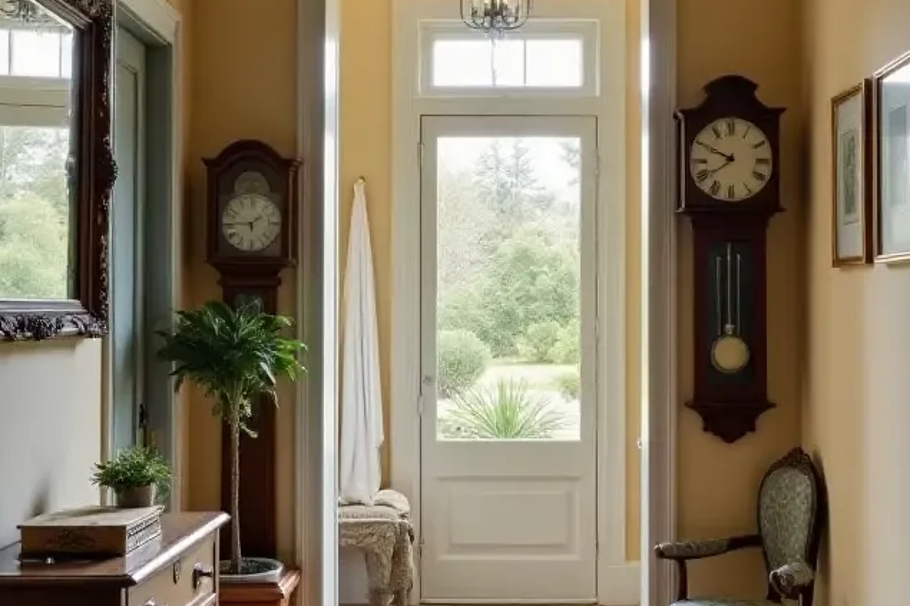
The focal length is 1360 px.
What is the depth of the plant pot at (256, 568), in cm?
416.0
